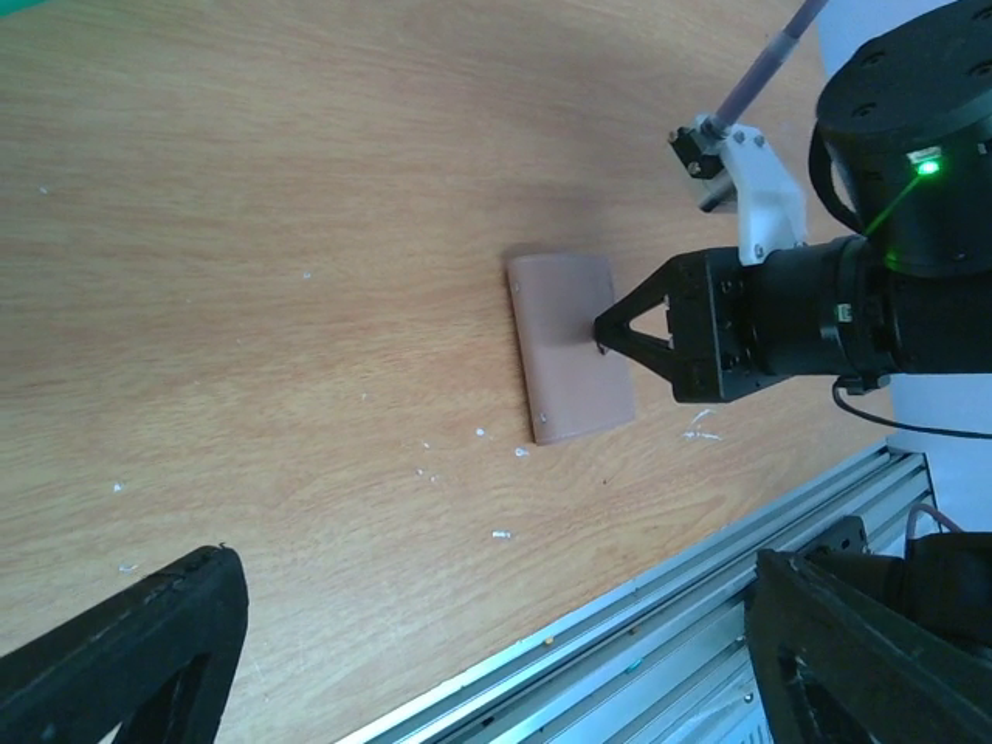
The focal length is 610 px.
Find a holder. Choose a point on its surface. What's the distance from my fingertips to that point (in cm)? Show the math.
Where the fingertips would meet: at (495, 582), depth ≈ 9.5 cm
Holder: at (566, 349), depth ≈ 35.1 cm
Forward = object depth − fingertip depth = 35.1 − 9.5 = 25.6 cm
Right of the fingertips ≈ 4.3 cm
Down from the fingertips ≈ -4.4 cm
Total distance = √(forward² + right² + down²) = √(25.6² + 4.3² + (-4.4)²) = 26.3 cm
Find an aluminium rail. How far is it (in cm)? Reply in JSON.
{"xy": [651, 622], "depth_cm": 38.5}
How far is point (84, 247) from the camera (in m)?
0.22
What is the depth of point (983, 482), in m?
0.66
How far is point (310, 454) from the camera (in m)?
0.26
